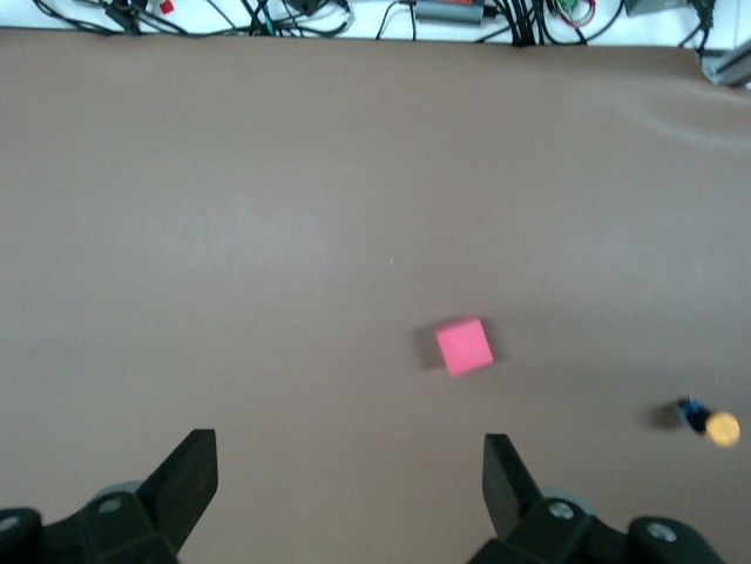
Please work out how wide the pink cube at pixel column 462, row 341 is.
60 millimetres
